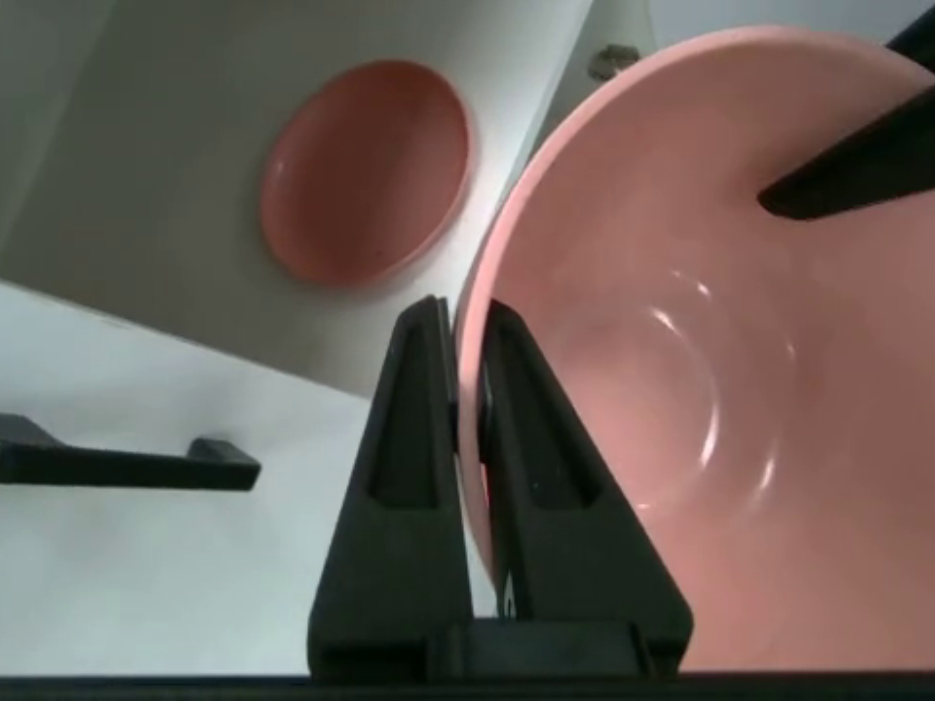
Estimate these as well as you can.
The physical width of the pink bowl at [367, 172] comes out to 16.6 cm.
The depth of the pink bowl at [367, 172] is 44.1 cm.
